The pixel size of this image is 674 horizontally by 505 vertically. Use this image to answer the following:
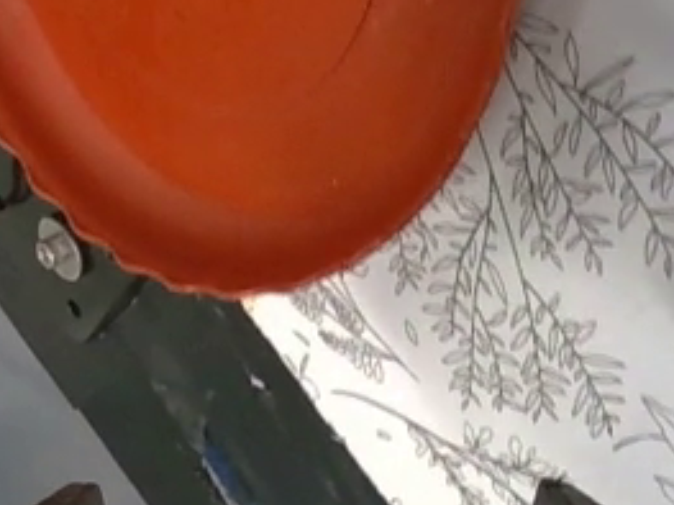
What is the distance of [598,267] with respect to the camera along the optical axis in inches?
6.89

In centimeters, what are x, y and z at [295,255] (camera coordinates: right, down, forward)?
(-0.8, 0.1, 20.3)

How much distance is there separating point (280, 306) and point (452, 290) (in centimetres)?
5.5

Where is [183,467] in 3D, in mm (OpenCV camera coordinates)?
(-49, 68, 313)

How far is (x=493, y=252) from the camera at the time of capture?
0.622 feet

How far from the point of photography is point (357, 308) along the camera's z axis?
223 millimetres

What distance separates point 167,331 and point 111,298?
20 mm

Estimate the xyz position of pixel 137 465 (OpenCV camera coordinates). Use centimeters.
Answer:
(-6.8, 7.2, 33.5)

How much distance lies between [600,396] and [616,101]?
2.22 inches

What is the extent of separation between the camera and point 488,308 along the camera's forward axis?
196mm

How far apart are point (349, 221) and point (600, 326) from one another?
0.051 meters

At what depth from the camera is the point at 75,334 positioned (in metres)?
0.317

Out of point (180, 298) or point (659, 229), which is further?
point (180, 298)

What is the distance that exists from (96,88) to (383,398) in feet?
0.323

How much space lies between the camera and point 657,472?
18.4 cm

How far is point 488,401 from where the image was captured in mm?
207

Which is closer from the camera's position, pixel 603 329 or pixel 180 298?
pixel 603 329

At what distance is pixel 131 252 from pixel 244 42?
57 mm

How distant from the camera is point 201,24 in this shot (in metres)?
0.212

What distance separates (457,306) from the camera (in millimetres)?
201
